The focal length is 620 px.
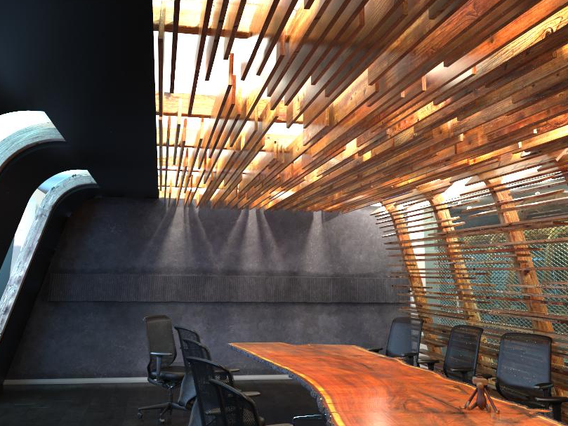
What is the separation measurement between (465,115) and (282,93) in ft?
4.62

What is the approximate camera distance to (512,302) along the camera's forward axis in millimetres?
9016

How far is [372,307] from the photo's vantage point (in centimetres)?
1183

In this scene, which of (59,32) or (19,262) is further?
(19,262)

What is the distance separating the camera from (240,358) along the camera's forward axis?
1130 centimetres

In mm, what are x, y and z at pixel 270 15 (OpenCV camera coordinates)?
(-60, -868, 2621)

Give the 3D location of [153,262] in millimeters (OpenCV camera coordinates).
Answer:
(-2293, 838, 11150)

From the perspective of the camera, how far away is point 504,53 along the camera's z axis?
124 inches

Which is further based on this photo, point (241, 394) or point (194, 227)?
point (194, 227)

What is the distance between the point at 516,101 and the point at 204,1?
2.25 metres

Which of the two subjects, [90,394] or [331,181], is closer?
[331,181]

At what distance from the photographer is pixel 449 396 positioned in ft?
18.0

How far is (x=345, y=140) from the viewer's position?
533 centimetres

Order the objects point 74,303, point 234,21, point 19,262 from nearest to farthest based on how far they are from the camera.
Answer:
1. point 234,21
2. point 19,262
3. point 74,303

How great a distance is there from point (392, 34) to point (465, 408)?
3296mm

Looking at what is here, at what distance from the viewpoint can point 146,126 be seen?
536 centimetres

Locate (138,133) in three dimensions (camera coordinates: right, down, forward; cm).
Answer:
(-134, -73, 565)

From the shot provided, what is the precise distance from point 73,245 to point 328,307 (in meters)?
4.67

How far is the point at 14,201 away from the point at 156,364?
8.95ft

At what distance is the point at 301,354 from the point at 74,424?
285 centimetres

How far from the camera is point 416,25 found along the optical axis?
2.92m

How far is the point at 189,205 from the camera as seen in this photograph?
35.9 feet

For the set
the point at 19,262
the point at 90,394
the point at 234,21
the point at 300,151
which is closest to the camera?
the point at 234,21
